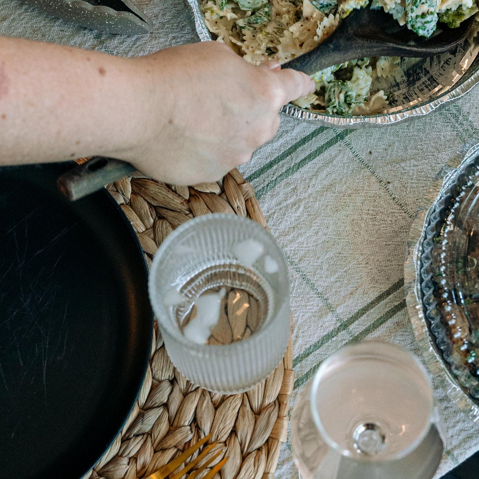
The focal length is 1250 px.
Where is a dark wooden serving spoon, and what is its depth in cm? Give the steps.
Position in the image: (377, 40)
Edges: (285, 63), (472, 26)
Apparent size = √((472 - 285)² + (63 - 26)²) = 191 px
Actual size ≈ 12.0 cm
Distance = focal length × actual size / apparent size = 1250 × 12.0 / 191 = 78.5 cm
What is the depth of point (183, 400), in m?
0.727
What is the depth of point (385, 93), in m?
0.803
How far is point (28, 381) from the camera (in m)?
0.714
